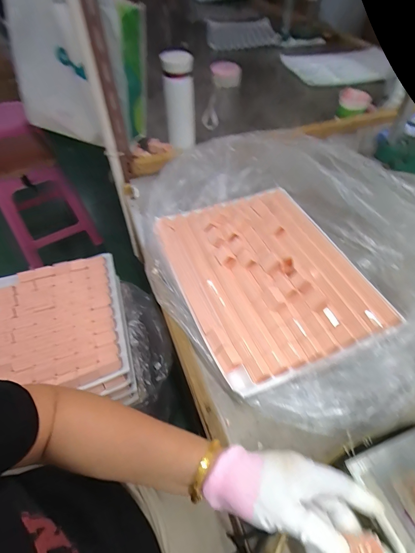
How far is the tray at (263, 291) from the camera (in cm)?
53.3
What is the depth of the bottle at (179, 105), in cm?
72.4
